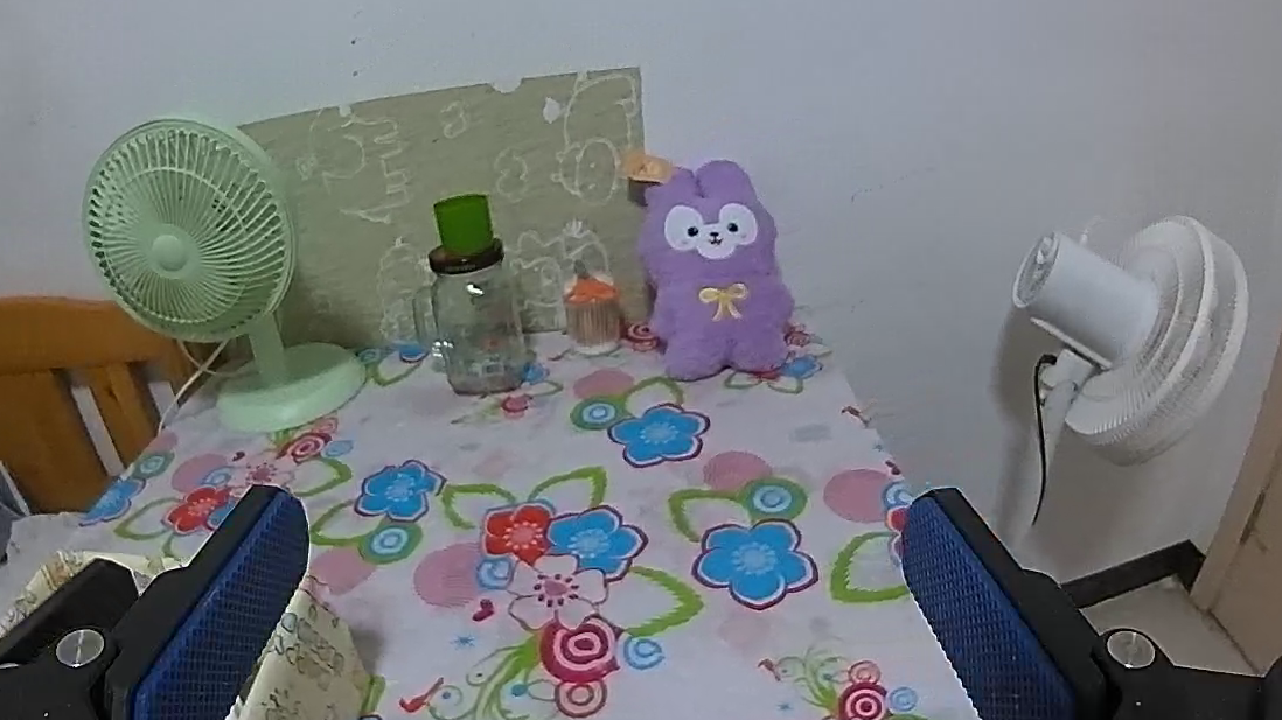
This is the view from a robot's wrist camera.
Prompt: Suppose the white fan @ (1149,328) gets packed so it sits right over the green fan @ (189,229). In the photo, does the white fan @ (1149,328) move right or left? Answer in JSON.
Response: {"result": "left"}

Prompt: Which way should the camera pan to bring the green fan @ (189,229) to the centre of the view, right or left? Answer in JSON.
Response: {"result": "left"}

Prompt: If sunlight bounced off a mirror at the white fan @ (1149,328) and landed on the purple plush, which way in the frame would the reflected light travel, right or left? Answer in JSON.
Response: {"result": "left"}

